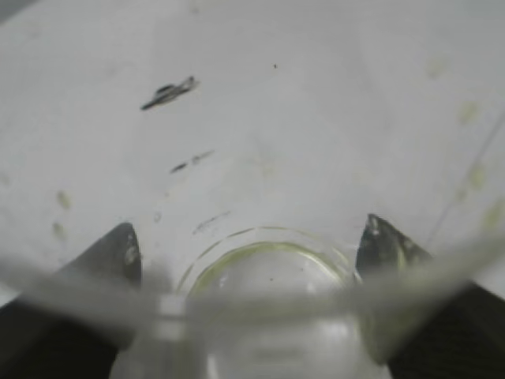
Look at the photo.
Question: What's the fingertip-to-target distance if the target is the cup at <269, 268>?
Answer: Roughly 1.0 centimeters.

